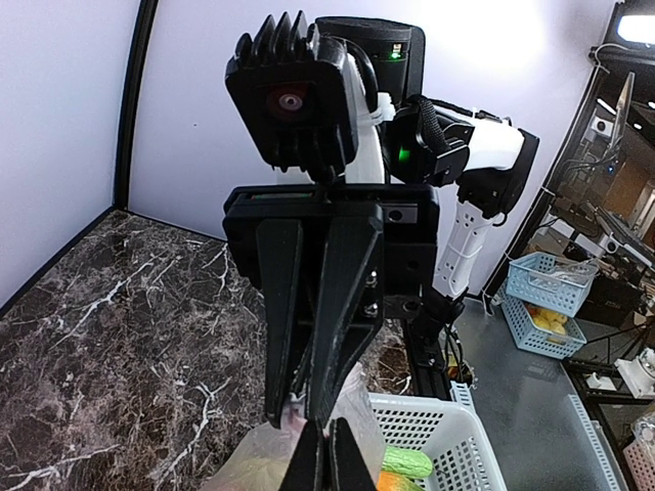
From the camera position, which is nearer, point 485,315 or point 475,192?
point 475,192

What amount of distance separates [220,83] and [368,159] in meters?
0.651

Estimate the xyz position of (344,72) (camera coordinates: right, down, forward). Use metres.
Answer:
(0.007, -0.048, 0.089)

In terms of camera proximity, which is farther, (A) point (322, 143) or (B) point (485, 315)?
(B) point (485, 315)

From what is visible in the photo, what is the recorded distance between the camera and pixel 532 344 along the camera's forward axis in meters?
0.744

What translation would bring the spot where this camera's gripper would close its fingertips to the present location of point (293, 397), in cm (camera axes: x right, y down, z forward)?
(-1.2, 0.0, 2.6)

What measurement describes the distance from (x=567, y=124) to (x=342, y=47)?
841 mm

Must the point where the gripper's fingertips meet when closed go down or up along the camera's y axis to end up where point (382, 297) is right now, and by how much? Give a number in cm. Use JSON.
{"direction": "up", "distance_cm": 3.0}

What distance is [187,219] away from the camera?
0.837 m

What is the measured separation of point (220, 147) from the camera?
0.748m

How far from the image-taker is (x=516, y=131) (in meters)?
0.371

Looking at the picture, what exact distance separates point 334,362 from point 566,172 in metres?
0.861

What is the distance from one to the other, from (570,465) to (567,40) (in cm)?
90.3

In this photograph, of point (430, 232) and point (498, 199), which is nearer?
point (430, 232)

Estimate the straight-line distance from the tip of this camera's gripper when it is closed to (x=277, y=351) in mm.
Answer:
36

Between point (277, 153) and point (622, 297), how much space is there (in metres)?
4.184

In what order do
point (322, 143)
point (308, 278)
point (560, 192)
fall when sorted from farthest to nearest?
point (560, 192), point (308, 278), point (322, 143)

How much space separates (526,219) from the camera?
31.04 inches

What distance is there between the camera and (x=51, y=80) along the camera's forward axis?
418mm

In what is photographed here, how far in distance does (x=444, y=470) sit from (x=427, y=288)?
0.392 metres

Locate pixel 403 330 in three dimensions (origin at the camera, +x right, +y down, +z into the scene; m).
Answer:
(0.177, 0.175, 0.705)

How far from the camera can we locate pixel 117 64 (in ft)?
1.944

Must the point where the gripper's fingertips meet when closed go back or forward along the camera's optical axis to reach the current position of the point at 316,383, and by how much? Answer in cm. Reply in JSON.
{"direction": "forward", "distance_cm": 1.9}

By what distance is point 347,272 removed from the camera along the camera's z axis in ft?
0.417

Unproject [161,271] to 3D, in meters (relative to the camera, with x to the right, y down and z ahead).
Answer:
(-0.304, 0.048, 0.632)

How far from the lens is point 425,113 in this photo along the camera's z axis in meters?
0.219

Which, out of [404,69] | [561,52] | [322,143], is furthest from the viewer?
[561,52]
